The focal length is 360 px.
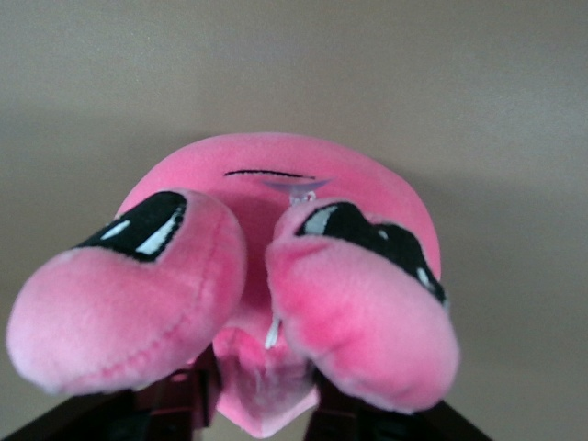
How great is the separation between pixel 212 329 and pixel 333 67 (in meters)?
0.200

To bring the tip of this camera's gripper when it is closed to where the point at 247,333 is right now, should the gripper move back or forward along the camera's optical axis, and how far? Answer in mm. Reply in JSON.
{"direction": "back", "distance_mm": 31}

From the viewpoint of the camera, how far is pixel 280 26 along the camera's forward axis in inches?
8.91

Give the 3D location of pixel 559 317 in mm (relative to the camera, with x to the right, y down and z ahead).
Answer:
(210, 76, 280)

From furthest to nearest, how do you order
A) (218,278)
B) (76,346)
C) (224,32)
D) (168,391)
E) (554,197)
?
1. (554,197)
2. (224,32)
3. (168,391)
4. (218,278)
5. (76,346)

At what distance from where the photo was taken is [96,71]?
23.6 centimetres

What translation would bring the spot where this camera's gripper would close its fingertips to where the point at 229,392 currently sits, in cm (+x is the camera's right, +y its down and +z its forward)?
(-1.7, 1.1, -1.7)

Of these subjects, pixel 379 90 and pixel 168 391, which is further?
pixel 379 90

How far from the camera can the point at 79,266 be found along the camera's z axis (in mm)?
71

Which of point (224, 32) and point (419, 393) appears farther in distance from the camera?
point (224, 32)

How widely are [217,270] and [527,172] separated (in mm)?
249

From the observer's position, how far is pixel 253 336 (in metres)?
0.134

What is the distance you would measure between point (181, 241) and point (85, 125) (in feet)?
0.695

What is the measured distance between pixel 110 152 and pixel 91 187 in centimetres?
3.1

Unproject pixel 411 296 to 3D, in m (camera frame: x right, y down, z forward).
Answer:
(0.026, 0.017, 0.079)

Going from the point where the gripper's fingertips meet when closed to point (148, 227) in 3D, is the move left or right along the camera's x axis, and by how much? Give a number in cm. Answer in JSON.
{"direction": "left", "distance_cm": 2.5}

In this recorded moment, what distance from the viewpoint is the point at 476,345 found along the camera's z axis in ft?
0.947

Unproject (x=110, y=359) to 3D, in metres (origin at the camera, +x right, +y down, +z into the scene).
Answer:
(-0.034, 0.025, 0.064)

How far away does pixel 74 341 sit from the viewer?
0.210ft

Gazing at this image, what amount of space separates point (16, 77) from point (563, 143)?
37.6cm

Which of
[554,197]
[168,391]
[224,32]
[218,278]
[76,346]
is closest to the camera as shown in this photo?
[76,346]

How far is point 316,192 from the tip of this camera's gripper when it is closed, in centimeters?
7.6

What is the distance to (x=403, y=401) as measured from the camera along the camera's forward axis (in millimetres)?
101

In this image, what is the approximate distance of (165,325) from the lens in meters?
0.074

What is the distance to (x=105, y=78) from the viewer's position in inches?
9.32

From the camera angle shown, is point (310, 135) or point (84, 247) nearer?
point (84, 247)

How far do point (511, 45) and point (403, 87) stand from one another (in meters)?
0.072
